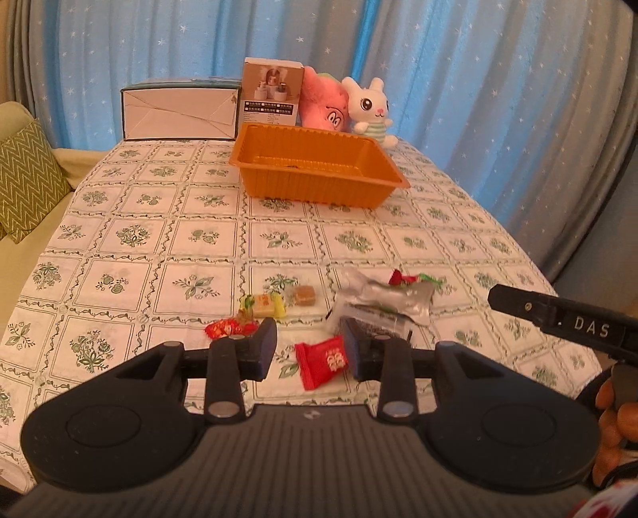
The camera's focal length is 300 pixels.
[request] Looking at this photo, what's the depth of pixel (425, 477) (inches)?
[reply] Around 1.5 in.
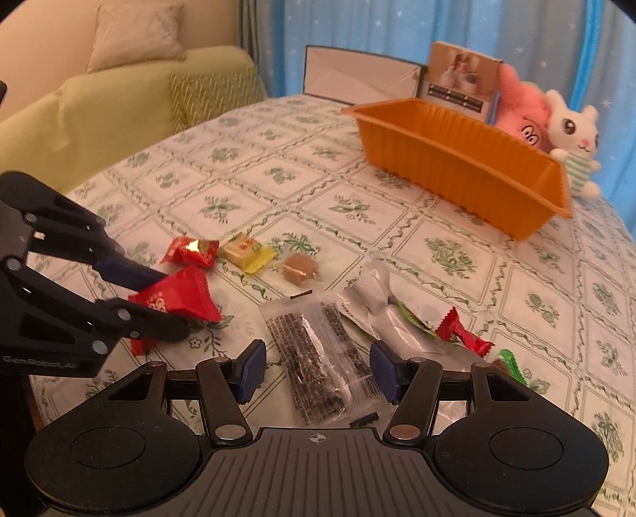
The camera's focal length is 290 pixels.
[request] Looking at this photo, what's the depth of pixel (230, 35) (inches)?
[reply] Around 47.2 in.
